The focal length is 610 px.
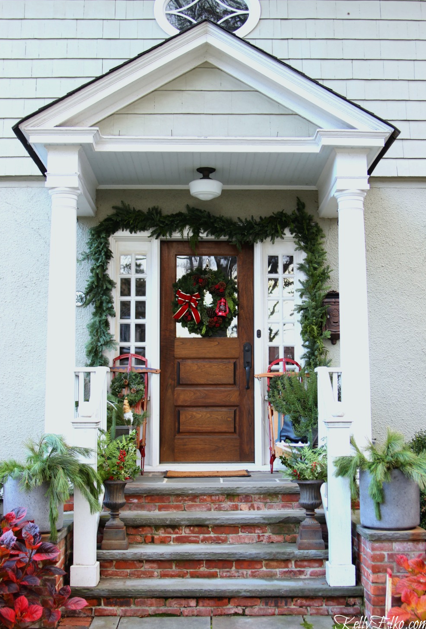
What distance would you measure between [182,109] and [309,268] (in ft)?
6.36

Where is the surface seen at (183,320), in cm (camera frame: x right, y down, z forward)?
(-29, 6, 589)

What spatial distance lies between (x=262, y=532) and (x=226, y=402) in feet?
5.42

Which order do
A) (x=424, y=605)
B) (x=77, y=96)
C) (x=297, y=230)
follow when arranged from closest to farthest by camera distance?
(x=424, y=605)
(x=77, y=96)
(x=297, y=230)

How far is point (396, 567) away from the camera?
3.74 m

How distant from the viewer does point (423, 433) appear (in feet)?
19.0

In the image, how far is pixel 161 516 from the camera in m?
4.44

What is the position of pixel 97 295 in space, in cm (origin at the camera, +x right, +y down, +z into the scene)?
(-109, -18, 575)

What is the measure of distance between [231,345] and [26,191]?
251 cm

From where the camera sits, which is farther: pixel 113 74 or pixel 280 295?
pixel 280 295

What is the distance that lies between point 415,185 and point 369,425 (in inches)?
106

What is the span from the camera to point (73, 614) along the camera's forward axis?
3.84 meters

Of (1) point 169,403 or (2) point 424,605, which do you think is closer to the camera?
(2) point 424,605

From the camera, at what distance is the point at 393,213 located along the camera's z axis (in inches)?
236

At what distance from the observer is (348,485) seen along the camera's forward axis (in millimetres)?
4080

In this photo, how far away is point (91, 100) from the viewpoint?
4.57 meters

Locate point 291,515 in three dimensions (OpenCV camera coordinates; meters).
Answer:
(0.57, 1.47, 4.44)

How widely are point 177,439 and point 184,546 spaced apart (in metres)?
1.59

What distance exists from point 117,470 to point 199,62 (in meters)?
3.20

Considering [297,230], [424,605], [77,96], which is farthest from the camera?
[297,230]

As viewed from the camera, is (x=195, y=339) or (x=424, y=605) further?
(x=195, y=339)

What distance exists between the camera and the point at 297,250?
595 cm

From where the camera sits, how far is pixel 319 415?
4907 mm
